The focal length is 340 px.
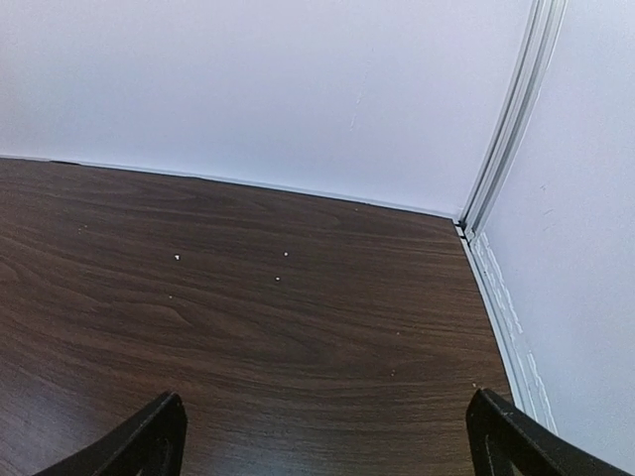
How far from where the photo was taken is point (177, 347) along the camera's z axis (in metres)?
0.24

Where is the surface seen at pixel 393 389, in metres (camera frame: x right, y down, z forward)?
(0.056, 0.121, 0.243)

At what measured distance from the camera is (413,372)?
0.26 meters

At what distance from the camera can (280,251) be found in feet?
1.16

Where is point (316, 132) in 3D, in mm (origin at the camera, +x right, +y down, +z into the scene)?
(-8, -137, 433)

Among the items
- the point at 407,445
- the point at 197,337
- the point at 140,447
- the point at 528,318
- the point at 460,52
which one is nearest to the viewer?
the point at 140,447

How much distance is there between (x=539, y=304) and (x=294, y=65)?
400 mm

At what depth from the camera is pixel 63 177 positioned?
16.07 inches

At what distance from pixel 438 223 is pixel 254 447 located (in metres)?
0.36

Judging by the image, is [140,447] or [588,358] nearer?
[140,447]

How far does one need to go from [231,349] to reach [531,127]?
1.404 feet

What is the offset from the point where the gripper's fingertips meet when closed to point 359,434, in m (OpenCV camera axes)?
(0.025, 0.086, 0.116)

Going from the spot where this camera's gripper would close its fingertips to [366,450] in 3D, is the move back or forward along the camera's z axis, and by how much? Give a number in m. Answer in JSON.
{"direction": "forward", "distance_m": 0.107}

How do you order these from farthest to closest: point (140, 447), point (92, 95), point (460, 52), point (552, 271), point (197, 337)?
point (92, 95)
point (460, 52)
point (552, 271)
point (197, 337)
point (140, 447)

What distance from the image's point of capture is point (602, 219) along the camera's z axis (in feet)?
0.76

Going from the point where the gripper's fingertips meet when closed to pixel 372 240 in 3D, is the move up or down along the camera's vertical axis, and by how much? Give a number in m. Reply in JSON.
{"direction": "up", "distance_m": 0.049}

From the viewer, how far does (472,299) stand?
1.101 feet

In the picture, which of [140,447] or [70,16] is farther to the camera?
[70,16]

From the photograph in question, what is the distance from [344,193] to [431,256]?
0.16 metres

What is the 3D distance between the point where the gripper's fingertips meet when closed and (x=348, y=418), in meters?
0.15

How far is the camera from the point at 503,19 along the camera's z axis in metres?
0.32

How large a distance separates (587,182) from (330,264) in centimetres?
28.2

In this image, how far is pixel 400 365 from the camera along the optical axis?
10.30 inches

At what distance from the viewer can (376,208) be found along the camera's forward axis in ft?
1.48

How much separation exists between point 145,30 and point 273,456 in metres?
0.50

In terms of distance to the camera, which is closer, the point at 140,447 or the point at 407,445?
the point at 140,447

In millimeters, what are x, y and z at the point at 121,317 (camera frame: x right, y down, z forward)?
(-174, 71, 251)
